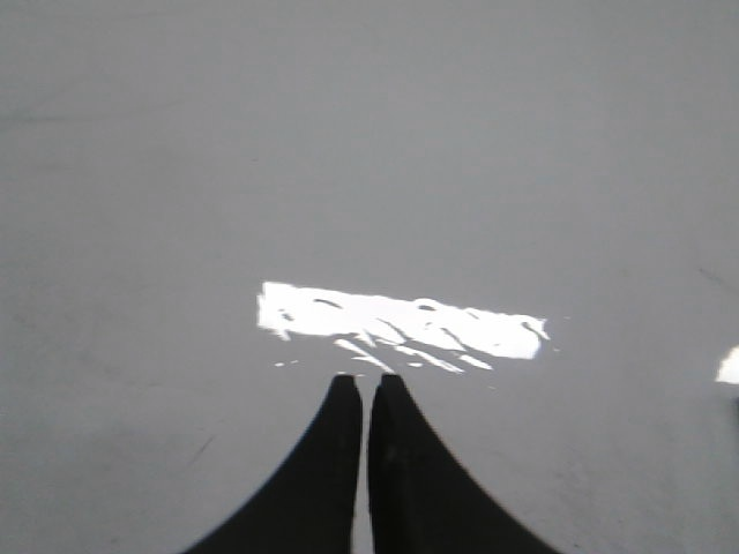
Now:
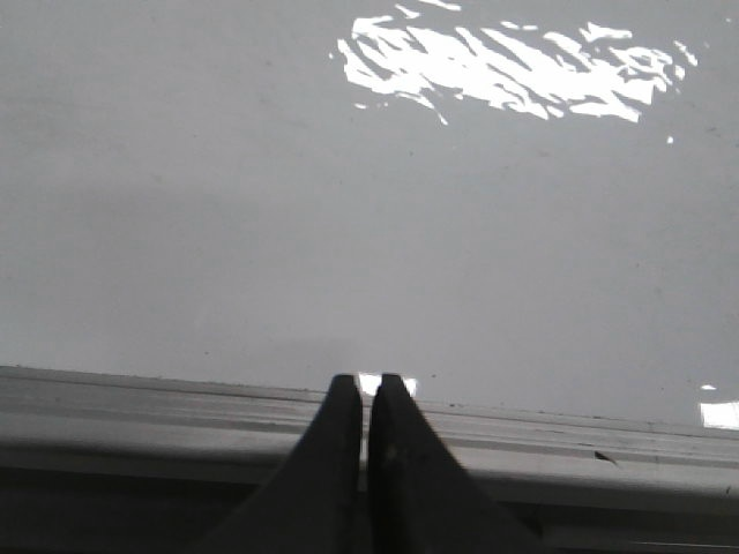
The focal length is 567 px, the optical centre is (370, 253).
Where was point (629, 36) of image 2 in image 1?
hidden
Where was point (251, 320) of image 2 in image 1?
out of view
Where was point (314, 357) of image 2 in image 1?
out of view
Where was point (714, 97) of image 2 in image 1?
hidden
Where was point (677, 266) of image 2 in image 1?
out of view
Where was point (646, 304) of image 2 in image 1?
out of view
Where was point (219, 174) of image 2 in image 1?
out of view
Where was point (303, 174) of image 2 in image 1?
out of view
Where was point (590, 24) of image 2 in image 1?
hidden
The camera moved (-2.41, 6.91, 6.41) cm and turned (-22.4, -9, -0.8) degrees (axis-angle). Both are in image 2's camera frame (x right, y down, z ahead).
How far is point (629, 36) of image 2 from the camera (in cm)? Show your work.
In image 1: hidden, so can't triangulate
Depth: about 21.3 cm
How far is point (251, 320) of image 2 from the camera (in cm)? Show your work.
In image 1: out of view, so can't triangulate
Depth: about 18.5 cm
